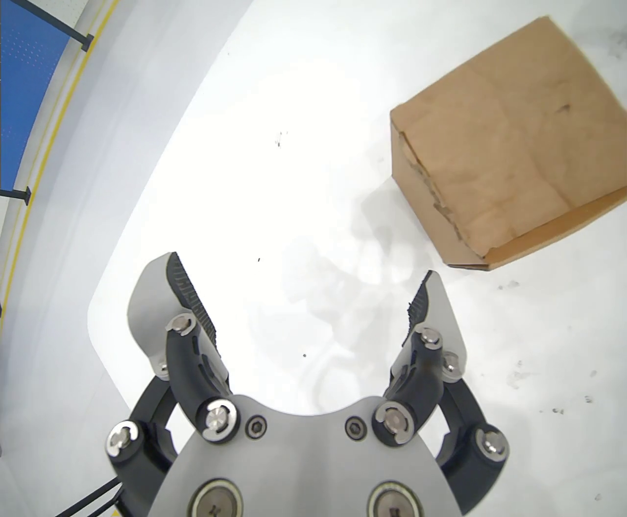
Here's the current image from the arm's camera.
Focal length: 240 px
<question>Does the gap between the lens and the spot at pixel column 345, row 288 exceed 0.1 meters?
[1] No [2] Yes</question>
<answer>2</answer>
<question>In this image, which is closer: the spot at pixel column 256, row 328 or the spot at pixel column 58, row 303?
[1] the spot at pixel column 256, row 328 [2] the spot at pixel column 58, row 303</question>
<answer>1</answer>
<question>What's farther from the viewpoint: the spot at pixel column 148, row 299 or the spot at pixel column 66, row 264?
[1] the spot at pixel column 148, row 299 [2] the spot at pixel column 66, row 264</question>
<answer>2</answer>
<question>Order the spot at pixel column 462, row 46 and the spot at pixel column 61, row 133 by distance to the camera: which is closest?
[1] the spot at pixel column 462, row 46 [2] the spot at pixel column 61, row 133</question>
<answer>1</answer>
